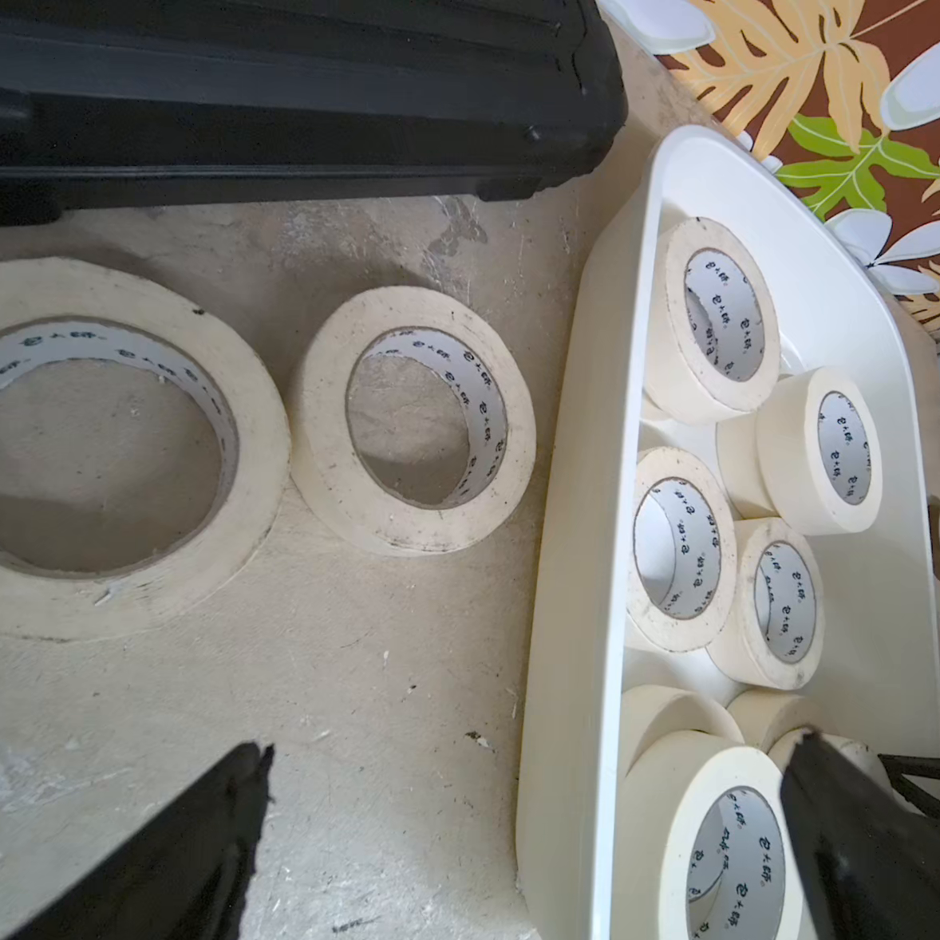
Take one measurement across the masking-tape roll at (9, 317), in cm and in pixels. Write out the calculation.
Physical size ≈ 11.1 cm
Edges: (4, 633), (102, 268)
Size in pixels = √((102 - 4)² + (633 - 268)²) = 378 px
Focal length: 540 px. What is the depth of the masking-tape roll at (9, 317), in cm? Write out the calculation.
Depth = focal length · physical size / size in pixels = 540 · 11.1 / 378 = 15.9 cm
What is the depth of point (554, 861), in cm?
22.2
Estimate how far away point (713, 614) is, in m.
0.334
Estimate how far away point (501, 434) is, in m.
0.270
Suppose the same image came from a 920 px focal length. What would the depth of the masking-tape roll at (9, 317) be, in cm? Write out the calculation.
Depth = focal length · physical size / size in pixels = 920 · 11.1 / 378 = 27.0 cm
